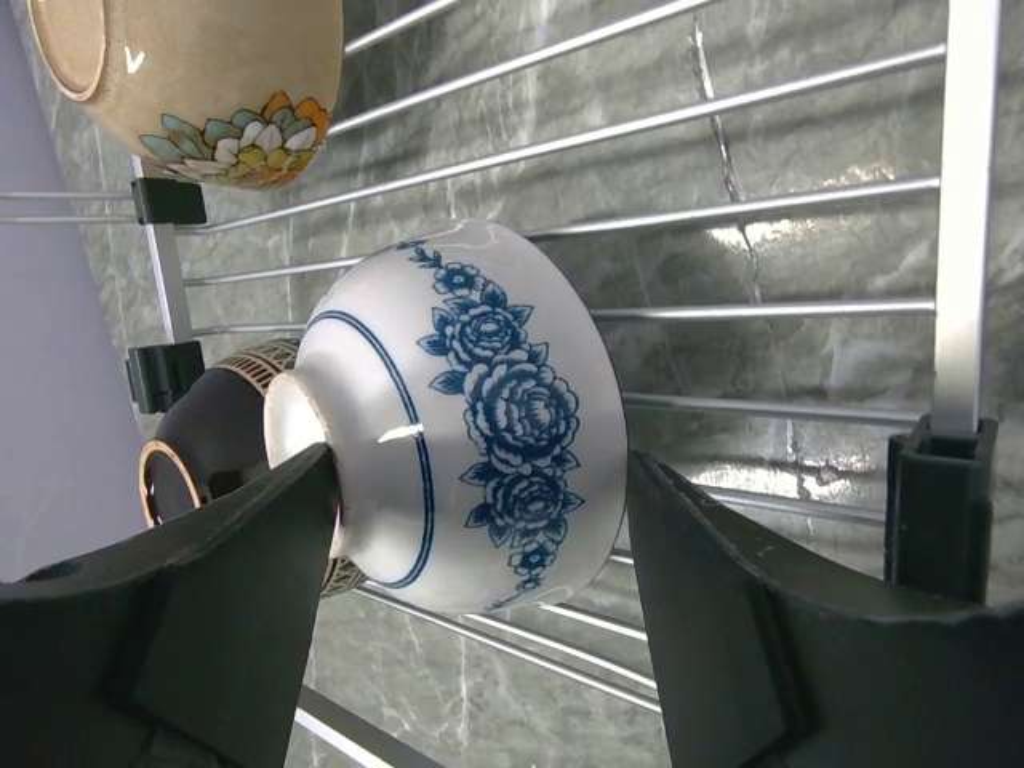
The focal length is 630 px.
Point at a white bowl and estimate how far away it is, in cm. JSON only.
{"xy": [453, 375], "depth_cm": 13.4}
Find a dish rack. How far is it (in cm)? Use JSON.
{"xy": [168, 208], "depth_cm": 28.2}
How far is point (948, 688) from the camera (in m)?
0.04
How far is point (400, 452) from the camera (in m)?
0.13
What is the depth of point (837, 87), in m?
0.16
